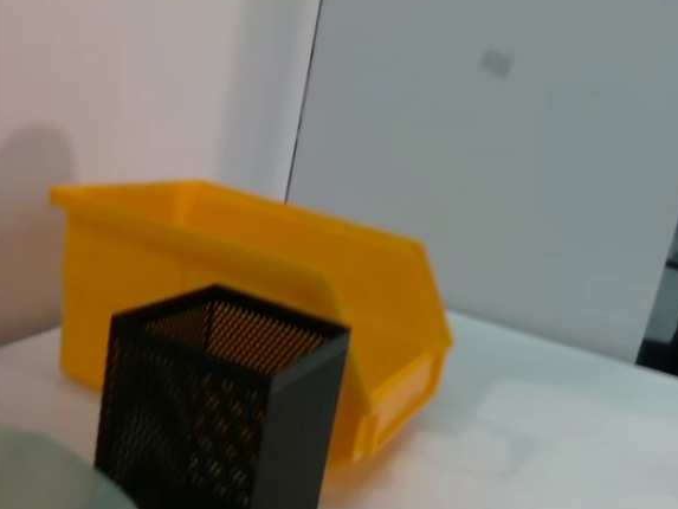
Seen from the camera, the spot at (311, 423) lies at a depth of 288 millimetres.
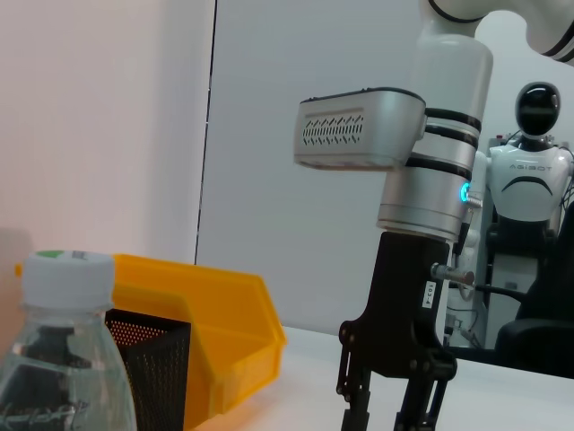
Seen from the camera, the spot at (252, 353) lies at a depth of 479 millimetres.
